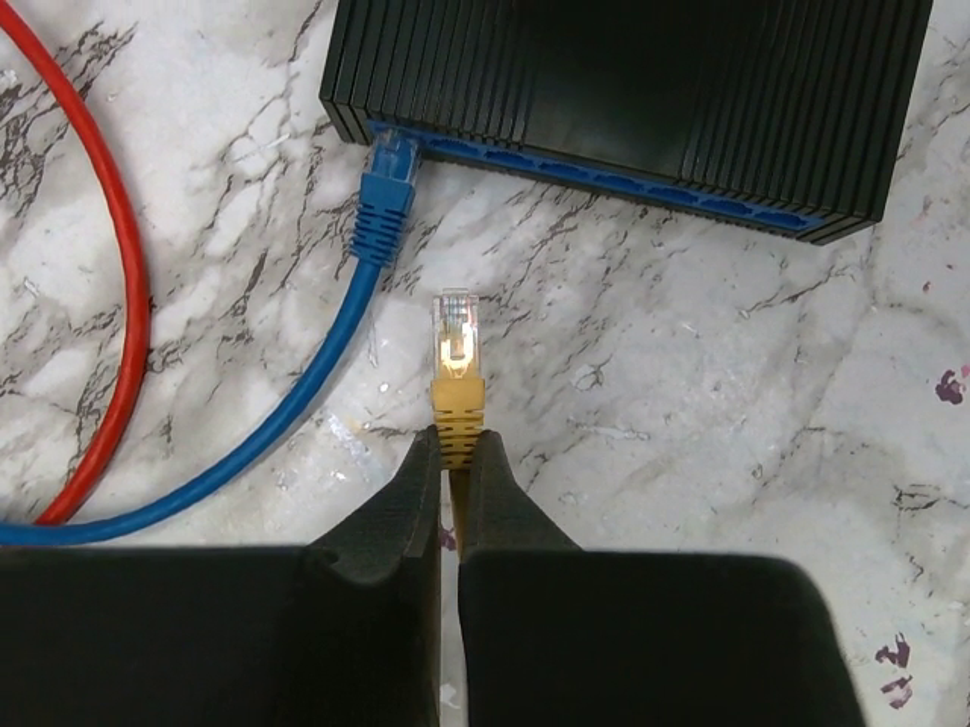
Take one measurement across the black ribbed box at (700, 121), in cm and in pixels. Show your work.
Real size ≈ 14.1 cm
Edges: (334, 121), (904, 121)
Apparent size = 904 − 334 = 570 px
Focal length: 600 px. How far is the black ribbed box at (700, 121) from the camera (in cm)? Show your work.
Depth = focal length × real size ÷ apparent size = 600 × 14.1 ÷ 570 = 14.8 cm
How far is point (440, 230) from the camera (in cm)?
16.9
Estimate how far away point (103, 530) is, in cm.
16.5
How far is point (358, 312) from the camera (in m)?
0.16
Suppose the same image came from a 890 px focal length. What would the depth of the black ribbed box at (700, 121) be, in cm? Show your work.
Depth = focal length × real size ÷ apparent size = 890 × 14.1 ÷ 570 = 22.0 cm
